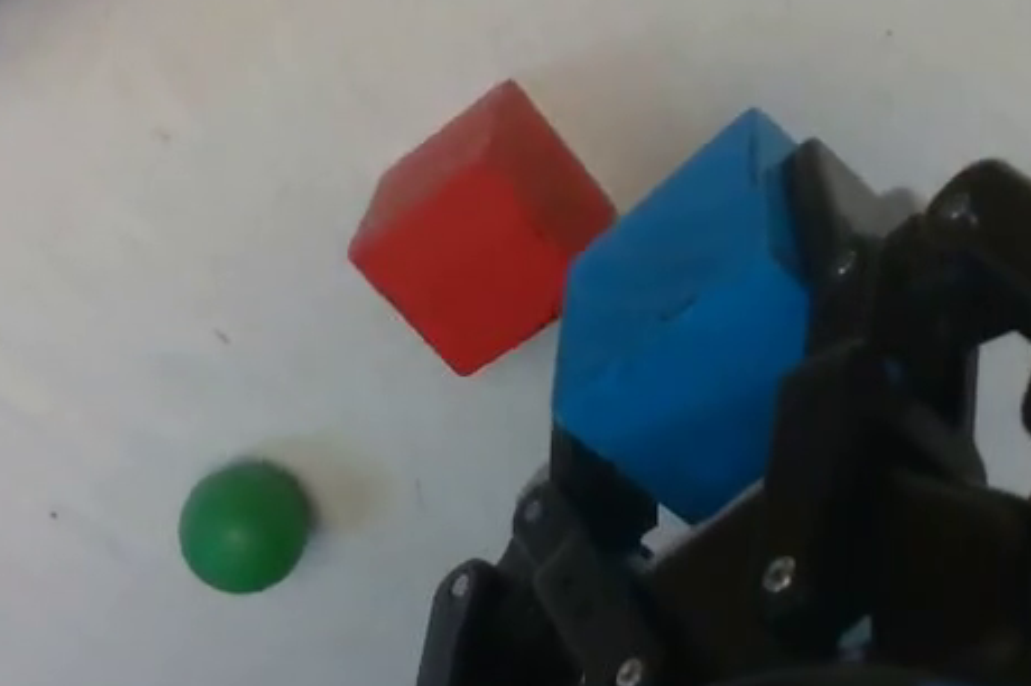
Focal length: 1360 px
camera depth of the red cube near (x=480, y=225)	0.35 m
width of the green ball near (x=243, y=527)	0.04 m
